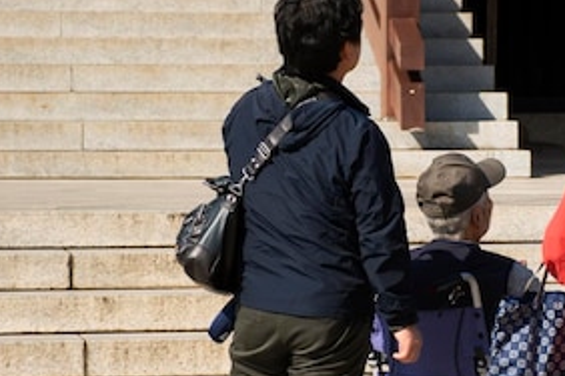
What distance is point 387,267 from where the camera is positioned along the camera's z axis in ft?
29.4

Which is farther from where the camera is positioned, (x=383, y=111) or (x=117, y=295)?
(x=383, y=111)

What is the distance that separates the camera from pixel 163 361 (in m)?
13.6

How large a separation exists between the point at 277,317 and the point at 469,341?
0.85 meters

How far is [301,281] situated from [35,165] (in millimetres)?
9778

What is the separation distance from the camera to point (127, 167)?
745 inches

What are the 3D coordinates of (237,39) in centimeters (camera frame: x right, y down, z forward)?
(-26, -87, 2058)

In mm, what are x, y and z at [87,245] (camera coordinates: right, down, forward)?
(-796, 233, 14459)

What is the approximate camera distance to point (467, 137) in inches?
785

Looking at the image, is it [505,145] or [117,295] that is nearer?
[117,295]

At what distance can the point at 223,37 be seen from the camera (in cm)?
2068

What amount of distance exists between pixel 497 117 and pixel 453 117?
28cm

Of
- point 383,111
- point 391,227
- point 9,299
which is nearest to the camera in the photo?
point 391,227

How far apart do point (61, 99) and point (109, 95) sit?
0.90 ft

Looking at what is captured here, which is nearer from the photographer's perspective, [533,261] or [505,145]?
[533,261]

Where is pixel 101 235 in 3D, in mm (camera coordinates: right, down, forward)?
(-739, 192, 14457)

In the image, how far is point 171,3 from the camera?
21098 millimetres

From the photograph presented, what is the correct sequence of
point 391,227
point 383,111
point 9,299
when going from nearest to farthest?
point 391,227, point 9,299, point 383,111

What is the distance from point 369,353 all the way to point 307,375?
20.8 inches

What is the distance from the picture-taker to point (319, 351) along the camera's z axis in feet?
29.8

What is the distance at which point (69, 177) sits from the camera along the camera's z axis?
18.7 meters

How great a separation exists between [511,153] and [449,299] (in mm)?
10084

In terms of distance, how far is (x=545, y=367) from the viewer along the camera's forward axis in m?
9.63
